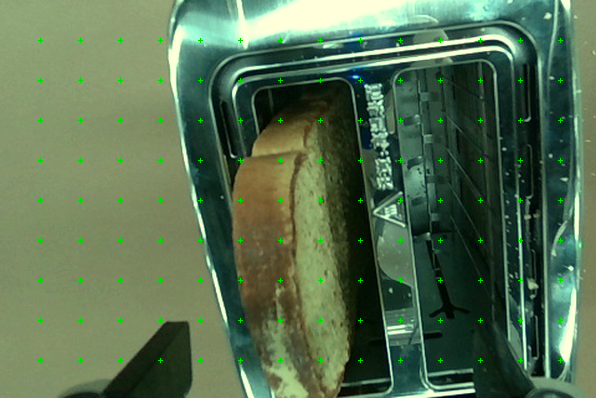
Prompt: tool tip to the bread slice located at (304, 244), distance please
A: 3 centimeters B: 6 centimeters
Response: A

